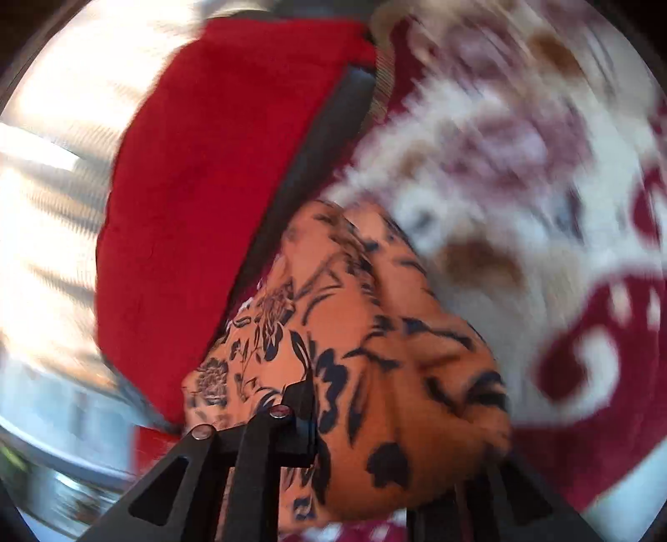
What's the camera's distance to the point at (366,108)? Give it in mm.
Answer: It's about 338 millimetres away.
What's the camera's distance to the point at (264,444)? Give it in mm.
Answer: It's about 64 millimetres away.
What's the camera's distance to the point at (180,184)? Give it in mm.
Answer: It's about 428 millimetres away.
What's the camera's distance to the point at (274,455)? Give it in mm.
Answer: It's about 62 millimetres away.
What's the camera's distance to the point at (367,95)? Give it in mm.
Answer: It's about 328 millimetres away.
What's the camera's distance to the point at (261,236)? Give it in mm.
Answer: It's about 448 millimetres away.
